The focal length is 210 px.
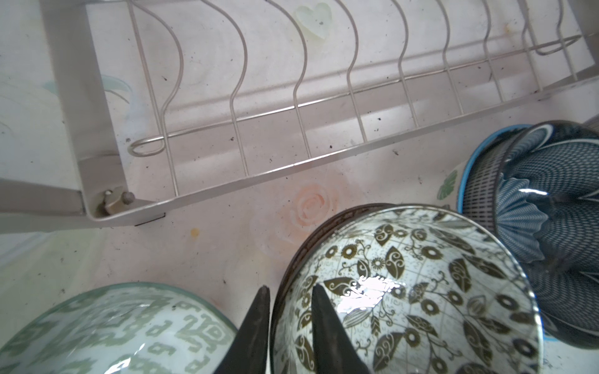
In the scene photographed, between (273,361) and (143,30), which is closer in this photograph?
(273,361)

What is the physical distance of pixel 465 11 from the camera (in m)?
0.21

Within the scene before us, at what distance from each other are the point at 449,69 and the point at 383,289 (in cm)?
19.7

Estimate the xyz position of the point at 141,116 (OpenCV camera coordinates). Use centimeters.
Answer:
(-11.1, -4.4, 15.4)

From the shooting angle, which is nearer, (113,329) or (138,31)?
(113,329)

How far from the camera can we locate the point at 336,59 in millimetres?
184

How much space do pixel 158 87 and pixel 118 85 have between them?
2.8cm

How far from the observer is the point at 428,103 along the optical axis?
19.2 centimetres

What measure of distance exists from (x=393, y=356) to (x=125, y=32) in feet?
0.92

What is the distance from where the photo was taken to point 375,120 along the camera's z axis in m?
0.18

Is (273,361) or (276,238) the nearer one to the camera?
(273,361)

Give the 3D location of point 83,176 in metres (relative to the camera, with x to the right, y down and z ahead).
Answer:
(-0.083, -0.001, 0.083)

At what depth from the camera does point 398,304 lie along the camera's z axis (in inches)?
5.28

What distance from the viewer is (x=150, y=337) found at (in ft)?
0.42

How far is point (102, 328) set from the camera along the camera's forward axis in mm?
115

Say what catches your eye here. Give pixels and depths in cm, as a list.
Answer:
- desk [210,252]: 14.8 cm
- pale green bowl [113,326]: 11.9 cm

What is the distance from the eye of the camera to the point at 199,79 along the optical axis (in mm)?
164
